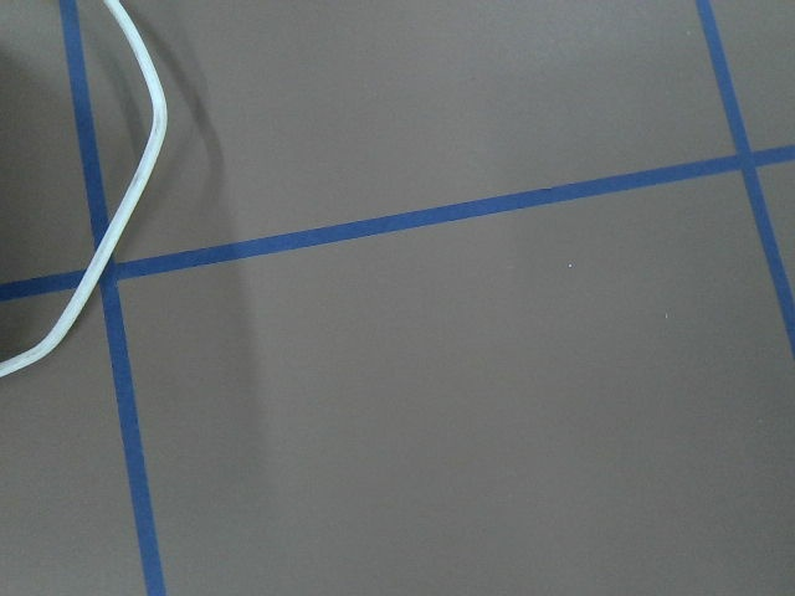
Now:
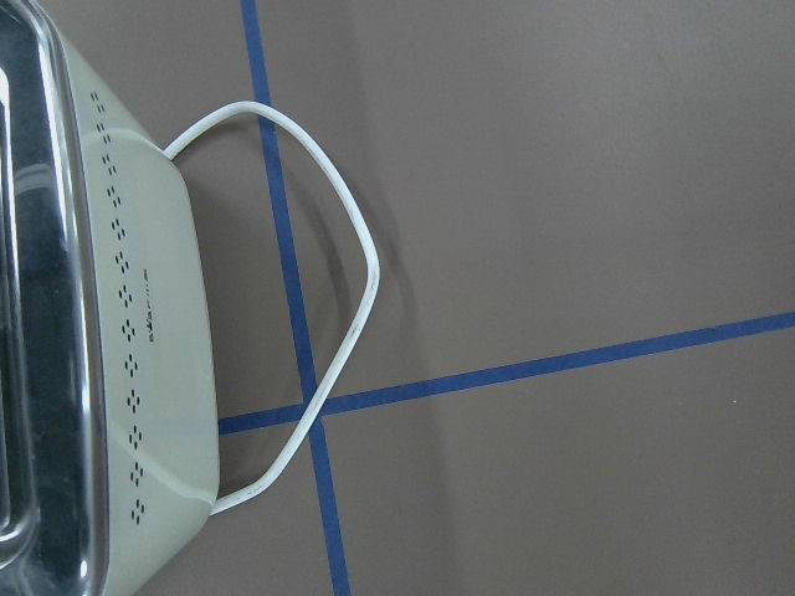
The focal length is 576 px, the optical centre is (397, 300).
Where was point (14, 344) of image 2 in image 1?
out of view
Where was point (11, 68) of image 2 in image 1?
out of view
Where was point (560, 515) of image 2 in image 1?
[377, 384]
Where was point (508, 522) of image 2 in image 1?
[320, 391]
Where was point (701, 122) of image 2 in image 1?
out of view
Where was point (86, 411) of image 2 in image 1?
out of view
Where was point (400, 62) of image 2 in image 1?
out of view
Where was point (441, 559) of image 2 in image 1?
[245, 429]
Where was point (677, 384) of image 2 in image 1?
[508, 247]
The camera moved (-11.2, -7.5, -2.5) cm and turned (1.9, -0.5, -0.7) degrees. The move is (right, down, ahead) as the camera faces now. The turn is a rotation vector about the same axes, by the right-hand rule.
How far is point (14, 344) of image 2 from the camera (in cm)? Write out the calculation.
In image 1: out of view, so can't triangulate
Estimated depth ≈ 18.2 cm
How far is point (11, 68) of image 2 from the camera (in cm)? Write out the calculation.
In image 1: out of view, so can't triangulate
Estimated depth ≈ 19.3 cm
